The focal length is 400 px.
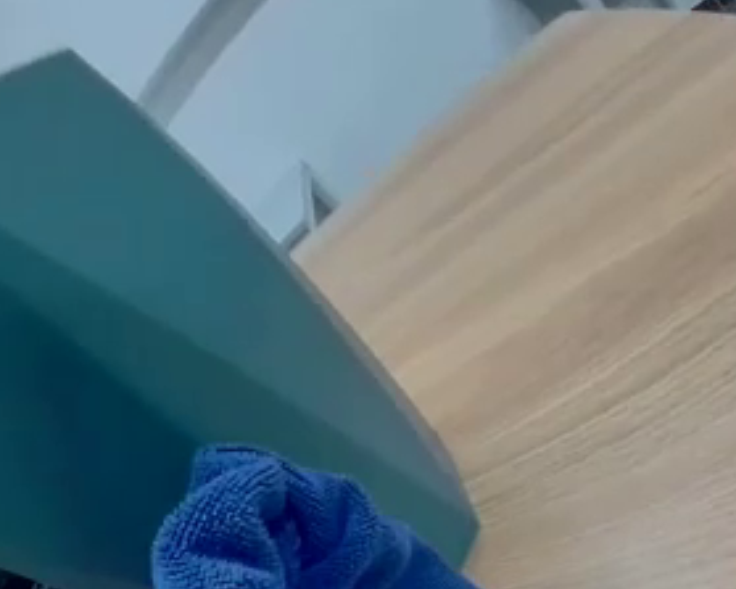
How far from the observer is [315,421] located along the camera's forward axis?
12.9 centimetres

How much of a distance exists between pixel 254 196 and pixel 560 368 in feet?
6.553

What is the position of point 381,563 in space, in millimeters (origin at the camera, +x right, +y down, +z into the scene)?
(8, 72, 95)

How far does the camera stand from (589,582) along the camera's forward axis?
0.164 meters

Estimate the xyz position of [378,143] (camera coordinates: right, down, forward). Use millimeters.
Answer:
(68, -728, 2053)

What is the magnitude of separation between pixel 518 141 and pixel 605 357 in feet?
1.141

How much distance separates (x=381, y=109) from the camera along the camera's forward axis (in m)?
1.983

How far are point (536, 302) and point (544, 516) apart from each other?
0.532 feet

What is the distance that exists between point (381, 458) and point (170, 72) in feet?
6.964

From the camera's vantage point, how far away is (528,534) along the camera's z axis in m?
0.197

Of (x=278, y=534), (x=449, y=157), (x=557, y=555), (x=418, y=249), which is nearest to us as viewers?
(x=278, y=534)

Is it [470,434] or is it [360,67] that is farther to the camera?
[360,67]

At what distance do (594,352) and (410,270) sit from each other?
253mm

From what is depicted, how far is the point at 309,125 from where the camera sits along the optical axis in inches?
77.17

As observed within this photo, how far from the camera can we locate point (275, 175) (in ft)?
6.656

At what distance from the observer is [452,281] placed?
0.409 metres

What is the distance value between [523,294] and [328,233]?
0.540m

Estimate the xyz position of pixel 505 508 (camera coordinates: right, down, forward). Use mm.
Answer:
(85, 116, 214)

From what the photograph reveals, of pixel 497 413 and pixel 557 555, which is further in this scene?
pixel 497 413

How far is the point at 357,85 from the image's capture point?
1.919 metres

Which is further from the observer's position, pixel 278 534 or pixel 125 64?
pixel 125 64

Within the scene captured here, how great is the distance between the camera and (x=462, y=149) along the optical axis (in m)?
0.621

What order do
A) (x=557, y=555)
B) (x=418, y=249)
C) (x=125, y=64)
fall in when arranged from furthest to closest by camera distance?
(x=125, y=64)
(x=418, y=249)
(x=557, y=555)
